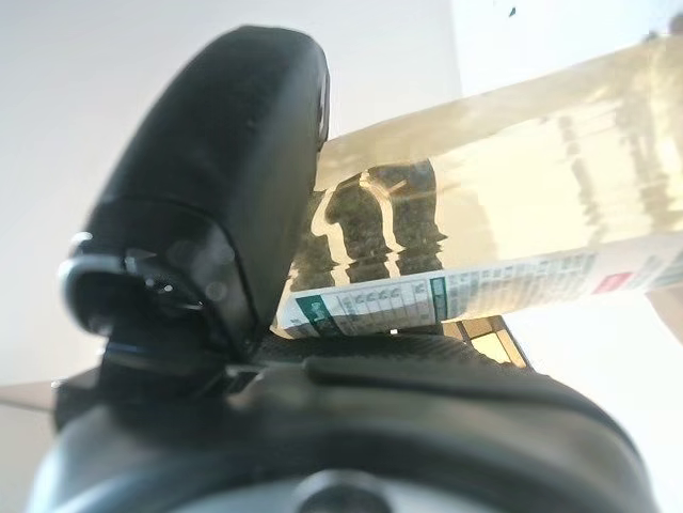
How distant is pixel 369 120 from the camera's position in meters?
0.250

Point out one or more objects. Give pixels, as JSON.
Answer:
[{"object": "bottle", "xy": [512, 213]}]
